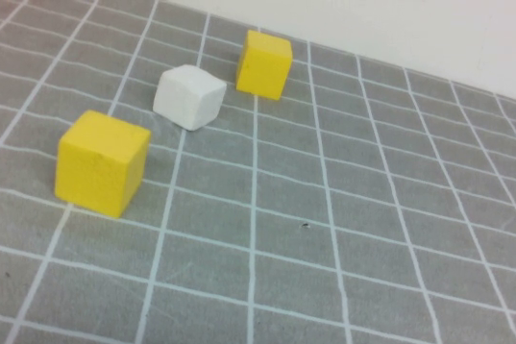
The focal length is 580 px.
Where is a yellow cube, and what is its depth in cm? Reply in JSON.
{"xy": [101, 162], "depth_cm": 27.8}
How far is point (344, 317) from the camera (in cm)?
28.6
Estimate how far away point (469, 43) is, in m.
0.558
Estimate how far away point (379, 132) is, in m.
0.455
